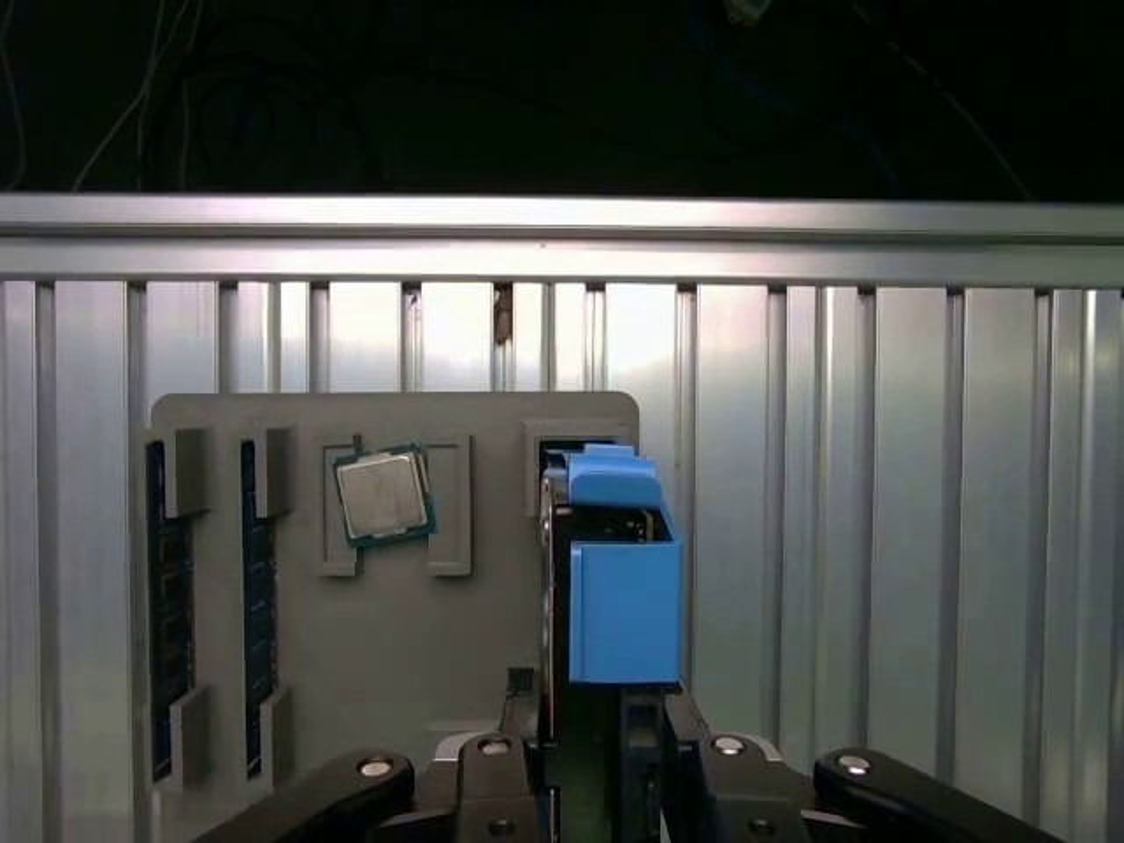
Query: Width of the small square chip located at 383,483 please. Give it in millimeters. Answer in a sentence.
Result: The width of the small square chip located at 383,483 is 36 millimeters.
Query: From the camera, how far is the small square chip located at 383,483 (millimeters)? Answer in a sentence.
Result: From the viewpoint of this photo, the small square chip located at 383,483 is 282 millimeters away.
